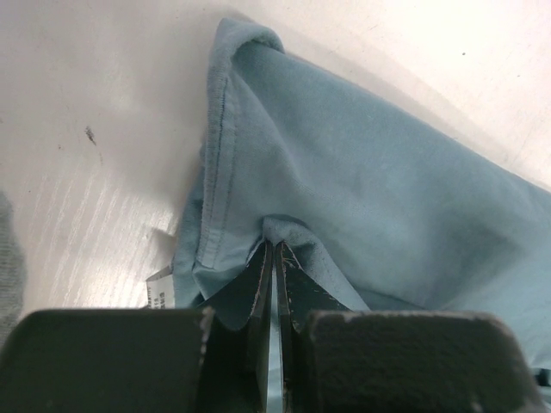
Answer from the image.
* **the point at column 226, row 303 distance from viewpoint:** 8 cm
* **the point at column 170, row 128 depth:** 15 cm
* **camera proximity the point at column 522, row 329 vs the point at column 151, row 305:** the point at column 151, row 305
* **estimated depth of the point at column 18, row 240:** 15 cm
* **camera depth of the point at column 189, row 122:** 15 cm
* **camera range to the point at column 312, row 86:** 14 cm
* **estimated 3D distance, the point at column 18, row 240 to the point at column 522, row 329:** 33 cm
